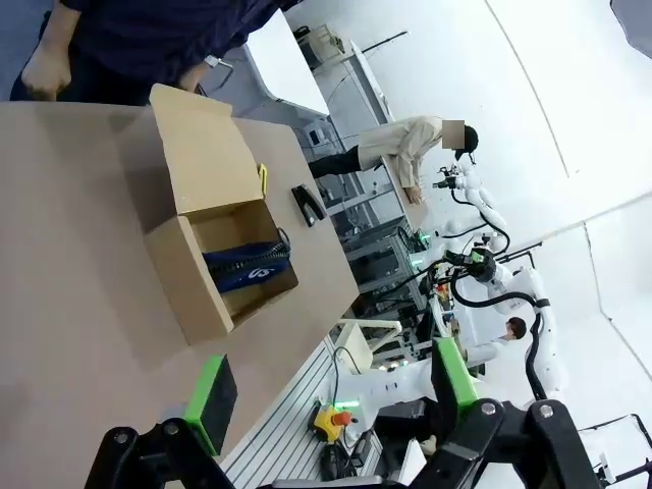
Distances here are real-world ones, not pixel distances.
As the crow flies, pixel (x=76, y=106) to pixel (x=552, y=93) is four hundred thirty-four centimetres.
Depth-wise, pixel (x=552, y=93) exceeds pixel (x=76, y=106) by two hundred eighty-seven centimetres.
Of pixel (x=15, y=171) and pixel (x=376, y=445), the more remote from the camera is pixel (x=376, y=445).
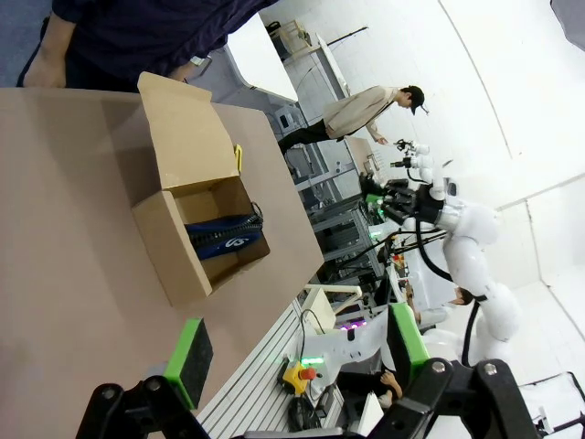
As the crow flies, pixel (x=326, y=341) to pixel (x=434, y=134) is three hundred fifty-seven centimetres.
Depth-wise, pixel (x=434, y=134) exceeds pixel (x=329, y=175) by one hundred twenty centimetres.
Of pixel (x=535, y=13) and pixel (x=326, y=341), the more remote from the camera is pixel (x=535, y=13).
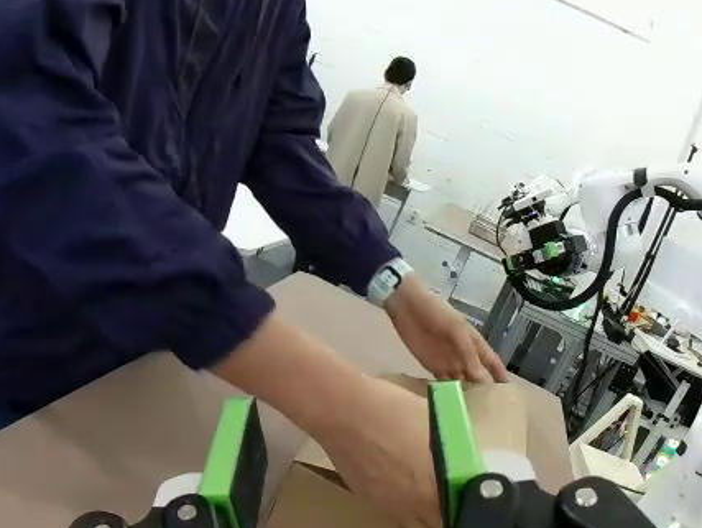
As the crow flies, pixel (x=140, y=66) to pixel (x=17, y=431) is thirty-five centimetres.
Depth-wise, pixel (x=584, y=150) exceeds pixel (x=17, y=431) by three hundred fifty-six centimetres.
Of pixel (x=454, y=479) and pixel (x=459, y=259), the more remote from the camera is pixel (x=459, y=259).
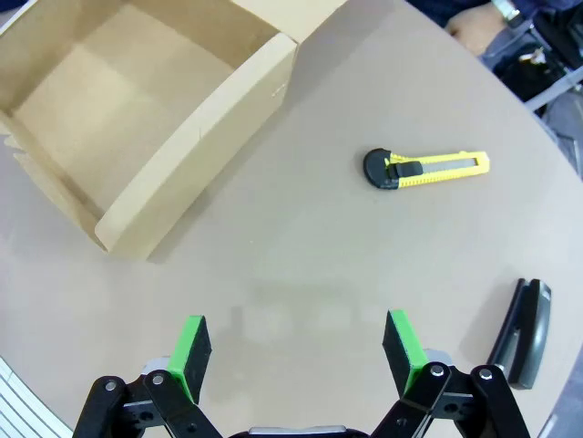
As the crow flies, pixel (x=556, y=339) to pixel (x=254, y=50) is forty-seven centimetres.
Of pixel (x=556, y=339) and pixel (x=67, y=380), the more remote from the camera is pixel (x=556, y=339).
